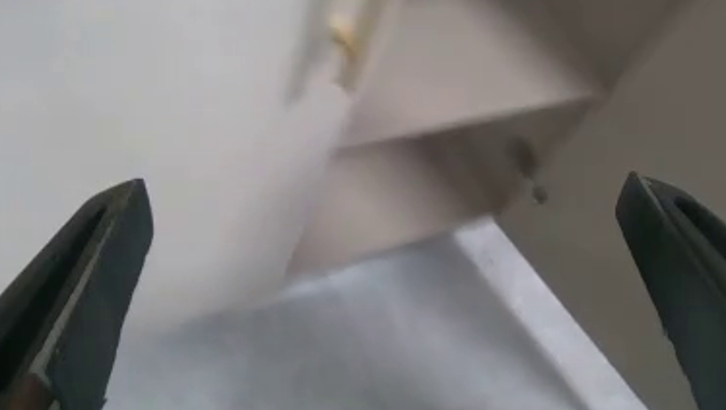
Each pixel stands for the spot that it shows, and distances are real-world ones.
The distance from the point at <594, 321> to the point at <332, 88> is 61.9 cm.
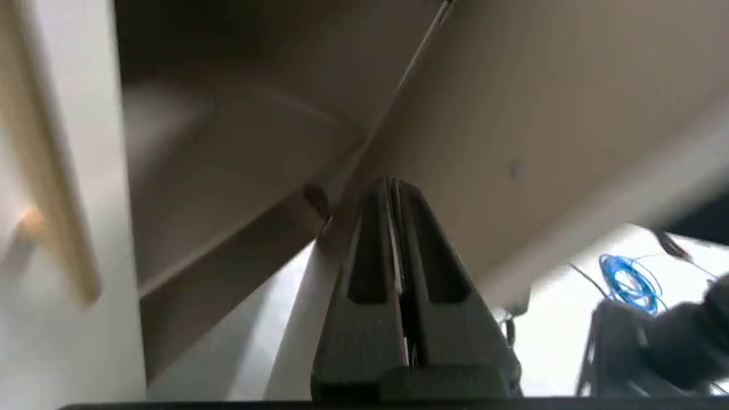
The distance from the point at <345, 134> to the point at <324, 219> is 18.9 cm.
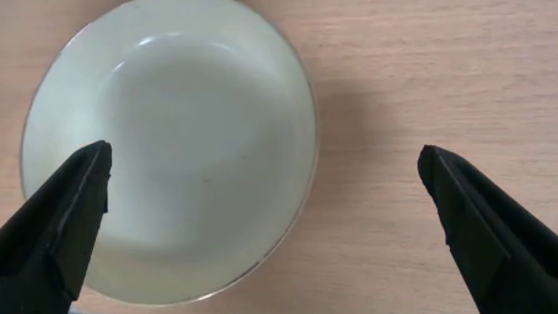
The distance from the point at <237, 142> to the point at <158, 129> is 4.5 cm.
